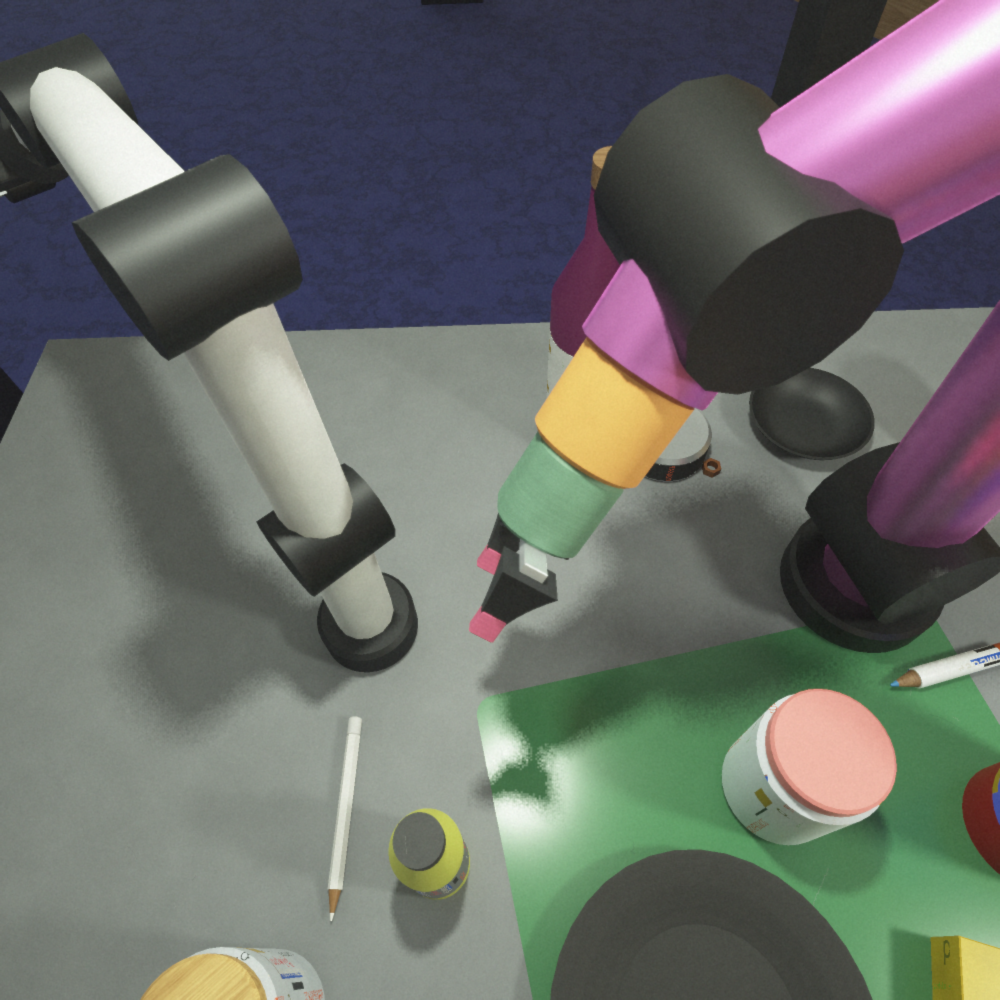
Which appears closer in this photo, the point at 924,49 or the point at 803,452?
the point at 924,49

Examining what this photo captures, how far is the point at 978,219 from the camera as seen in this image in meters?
2.117

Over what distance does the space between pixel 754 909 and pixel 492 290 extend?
1.761 m

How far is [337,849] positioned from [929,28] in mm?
562

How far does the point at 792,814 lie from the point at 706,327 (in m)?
0.323

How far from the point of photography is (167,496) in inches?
27.15

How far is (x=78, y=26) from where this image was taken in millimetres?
2959

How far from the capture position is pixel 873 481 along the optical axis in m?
0.520

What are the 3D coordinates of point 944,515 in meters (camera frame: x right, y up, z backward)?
(0.290, -0.010, -0.455)

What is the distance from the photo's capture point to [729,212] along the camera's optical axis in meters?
0.271

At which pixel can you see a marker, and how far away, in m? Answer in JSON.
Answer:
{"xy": [950, 667], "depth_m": 0.561}

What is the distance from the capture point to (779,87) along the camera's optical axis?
4.577 feet

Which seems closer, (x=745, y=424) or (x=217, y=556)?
(x=217, y=556)

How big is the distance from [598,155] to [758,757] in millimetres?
409

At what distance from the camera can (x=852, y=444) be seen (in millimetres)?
686

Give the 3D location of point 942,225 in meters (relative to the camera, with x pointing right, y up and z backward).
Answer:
(1.334, 0.827, -2.105)

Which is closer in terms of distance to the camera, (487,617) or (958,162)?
(958,162)

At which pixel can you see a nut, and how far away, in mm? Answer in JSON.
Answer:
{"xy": [713, 464], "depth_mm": 691}

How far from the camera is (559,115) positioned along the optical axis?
2.491 metres
